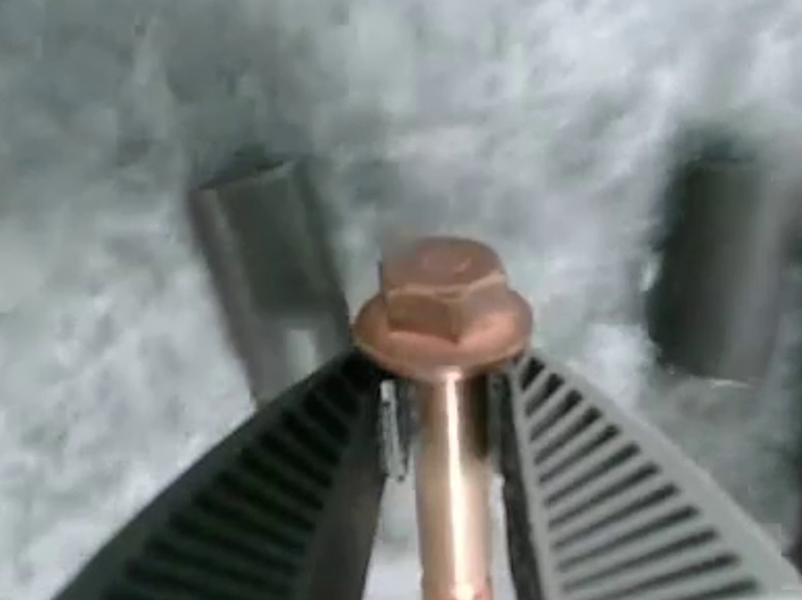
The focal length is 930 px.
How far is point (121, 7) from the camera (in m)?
0.137
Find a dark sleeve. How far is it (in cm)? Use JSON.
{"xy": [269, 260], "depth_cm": 13.4}
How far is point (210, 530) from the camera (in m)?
0.093
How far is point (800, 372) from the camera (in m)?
0.167
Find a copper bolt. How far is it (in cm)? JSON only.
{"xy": [443, 308], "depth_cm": 11.3}
